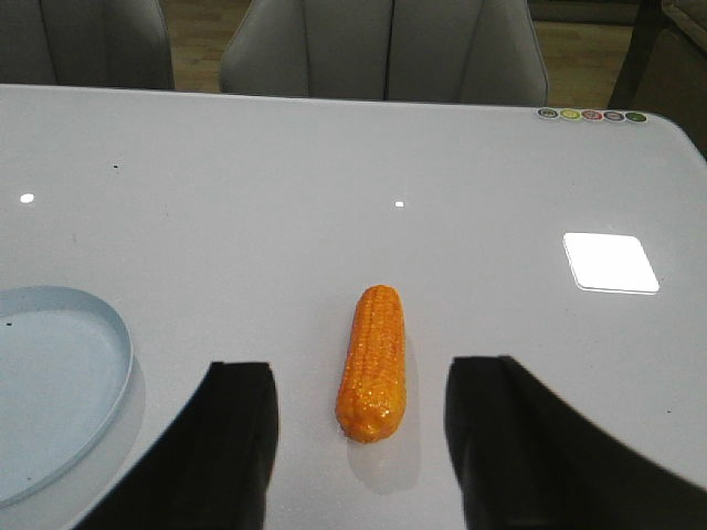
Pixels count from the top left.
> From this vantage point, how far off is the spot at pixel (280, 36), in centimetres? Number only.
80.0
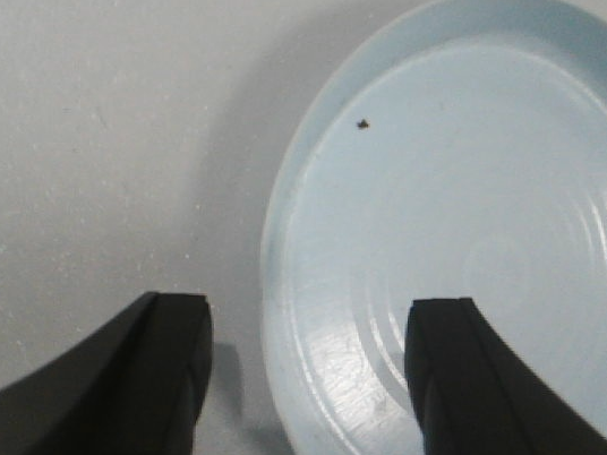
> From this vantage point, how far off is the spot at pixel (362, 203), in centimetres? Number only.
18.0
